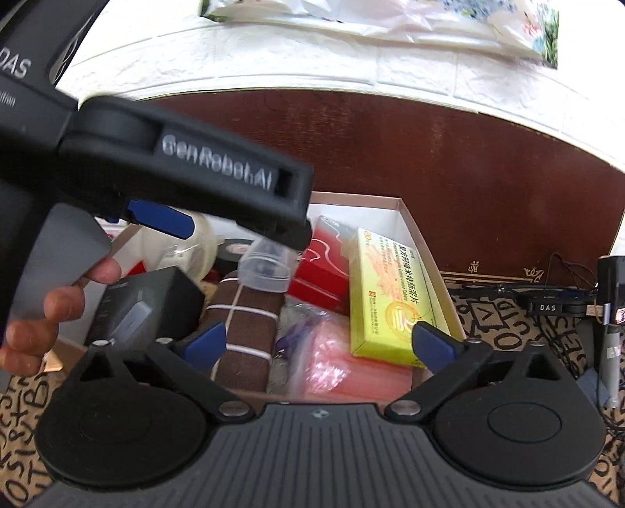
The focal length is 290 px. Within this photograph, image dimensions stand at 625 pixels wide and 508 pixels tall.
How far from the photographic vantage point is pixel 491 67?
293 millimetres

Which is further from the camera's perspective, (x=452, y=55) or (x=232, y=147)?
(x=452, y=55)

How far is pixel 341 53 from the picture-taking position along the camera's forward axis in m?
0.307

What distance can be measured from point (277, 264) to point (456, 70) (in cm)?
34.2

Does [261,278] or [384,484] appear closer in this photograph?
[384,484]

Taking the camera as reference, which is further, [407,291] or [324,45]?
[324,45]

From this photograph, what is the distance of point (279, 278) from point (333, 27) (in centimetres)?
30.5

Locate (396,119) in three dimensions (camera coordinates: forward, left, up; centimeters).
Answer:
(32.6, -9.3, 16.9)

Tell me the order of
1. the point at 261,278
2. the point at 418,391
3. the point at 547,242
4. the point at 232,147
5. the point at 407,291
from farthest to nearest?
1. the point at 547,242
2. the point at 261,278
3. the point at 407,291
4. the point at 232,147
5. the point at 418,391

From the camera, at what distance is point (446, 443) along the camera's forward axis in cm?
4.3

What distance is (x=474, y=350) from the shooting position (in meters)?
0.083

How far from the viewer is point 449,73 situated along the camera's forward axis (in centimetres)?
30.7

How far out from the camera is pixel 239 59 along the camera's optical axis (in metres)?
0.313

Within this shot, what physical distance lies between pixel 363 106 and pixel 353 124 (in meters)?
0.026

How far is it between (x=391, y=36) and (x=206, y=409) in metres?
0.384

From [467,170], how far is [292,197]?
33.1 cm

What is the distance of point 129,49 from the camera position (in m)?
0.288

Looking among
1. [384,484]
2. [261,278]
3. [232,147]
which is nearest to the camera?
[384,484]

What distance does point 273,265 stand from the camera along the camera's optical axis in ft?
0.815

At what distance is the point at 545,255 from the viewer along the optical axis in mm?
394

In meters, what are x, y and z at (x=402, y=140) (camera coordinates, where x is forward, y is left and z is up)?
(0.338, -0.102, 0.145)

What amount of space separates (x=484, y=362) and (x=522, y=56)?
15.72 inches

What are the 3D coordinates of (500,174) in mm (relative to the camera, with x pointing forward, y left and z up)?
(343, -252, 114)
